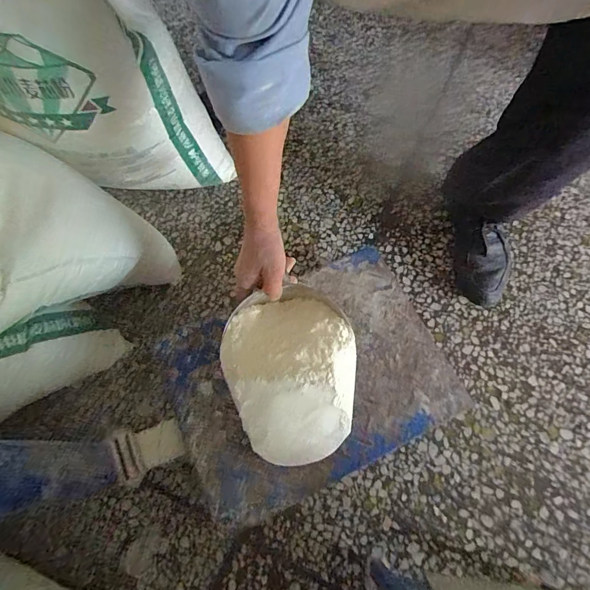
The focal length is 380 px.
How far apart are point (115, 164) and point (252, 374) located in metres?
0.448

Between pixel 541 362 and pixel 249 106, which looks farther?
pixel 541 362

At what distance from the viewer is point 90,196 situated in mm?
578

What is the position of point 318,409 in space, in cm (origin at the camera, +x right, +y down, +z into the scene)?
(2.9, 14.0, 46.8)

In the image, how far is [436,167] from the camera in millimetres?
845

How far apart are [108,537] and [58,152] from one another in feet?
1.938

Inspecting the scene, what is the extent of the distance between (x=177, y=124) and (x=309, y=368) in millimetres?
471

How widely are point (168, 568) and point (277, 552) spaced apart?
0.156 m

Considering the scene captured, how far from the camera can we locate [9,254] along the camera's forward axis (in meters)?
0.421

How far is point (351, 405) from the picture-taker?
493mm

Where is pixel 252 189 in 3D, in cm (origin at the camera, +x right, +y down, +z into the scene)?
(-5.2, -13.0, 46.8)

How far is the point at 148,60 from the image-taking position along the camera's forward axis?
52.6cm

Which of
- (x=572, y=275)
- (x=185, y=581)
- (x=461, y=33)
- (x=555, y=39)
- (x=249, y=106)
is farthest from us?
(x=461, y=33)

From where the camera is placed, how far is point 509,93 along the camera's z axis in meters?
0.946

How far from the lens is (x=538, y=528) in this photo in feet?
1.897

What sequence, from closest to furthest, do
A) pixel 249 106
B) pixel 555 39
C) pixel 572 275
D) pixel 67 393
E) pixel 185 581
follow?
pixel 249 106
pixel 555 39
pixel 185 581
pixel 67 393
pixel 572 275

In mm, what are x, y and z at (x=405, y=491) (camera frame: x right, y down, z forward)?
(172, 305, 592)

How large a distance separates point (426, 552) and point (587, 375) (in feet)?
1.349

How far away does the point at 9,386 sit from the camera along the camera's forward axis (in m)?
0.511

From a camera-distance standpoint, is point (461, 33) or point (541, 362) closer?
point (541, 362)

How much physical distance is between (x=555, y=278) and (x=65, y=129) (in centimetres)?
88.5

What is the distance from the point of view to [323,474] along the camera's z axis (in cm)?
51.4
